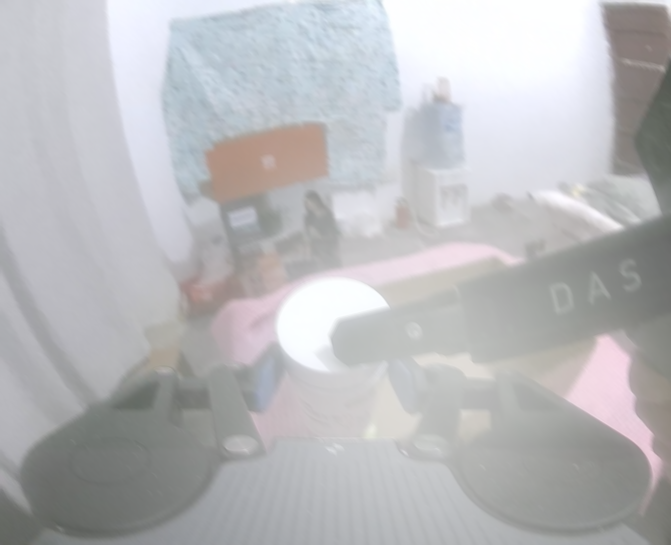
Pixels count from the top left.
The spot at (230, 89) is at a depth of one hundred forty-four centimetres.
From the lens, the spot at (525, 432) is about six centimetres away.
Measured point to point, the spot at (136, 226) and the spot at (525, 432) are one hundred forty-one centimetres apart.
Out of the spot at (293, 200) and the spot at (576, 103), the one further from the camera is the spot at (576, 103).
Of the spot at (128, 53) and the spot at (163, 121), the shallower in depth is the spot at (128, 53).
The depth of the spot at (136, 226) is one hundred fourteen centimetres.
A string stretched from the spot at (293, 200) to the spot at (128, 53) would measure one hundred twenty-one centimetres.
